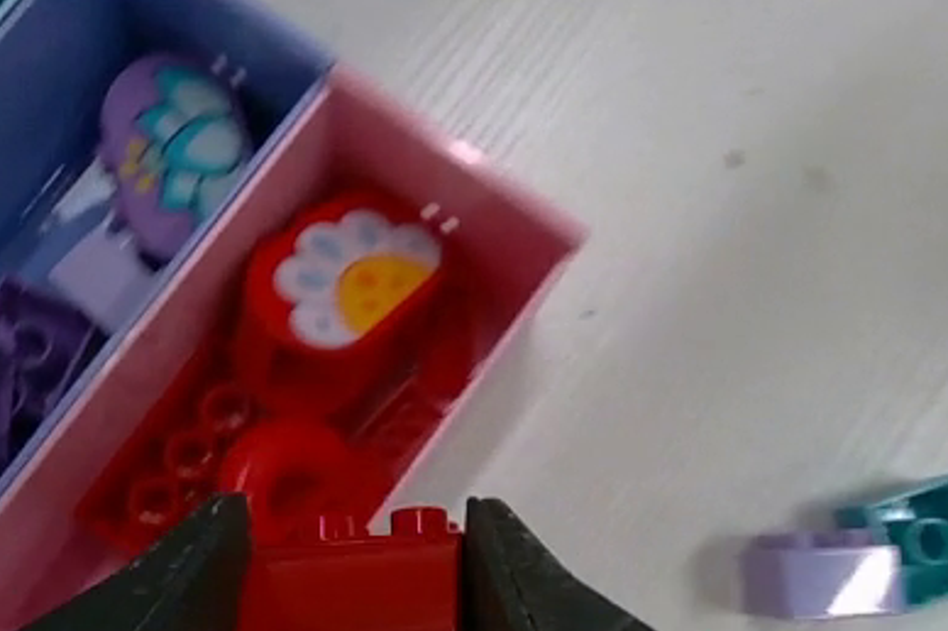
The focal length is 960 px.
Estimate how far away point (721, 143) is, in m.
0.306
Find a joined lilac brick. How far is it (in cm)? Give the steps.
Position in the image: (841, 571)
Edge pixels: (745, 580), (900, 569)
Apparent span = √((900 - 745)² + (580 - 569)²) = 155 px
Physical span ≈ 4.2 cm
Depth = focal length × physical span / apparent span = 960 × 4.2 / 155 = 26.0 cm
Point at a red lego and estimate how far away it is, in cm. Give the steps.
Position in the image: (343, 595)
Edge pixels: (243, 590), (458, 582)
Apparent span = √((458 - 243)² + (590 - 582)²) = 215 px
Physical span ≈ 3.0 cm
Depth = focal length × physical span / apparent span = 960 × 3.0 / 215 = 13.4 cm
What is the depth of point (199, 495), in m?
0.266
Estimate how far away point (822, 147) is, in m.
0.307
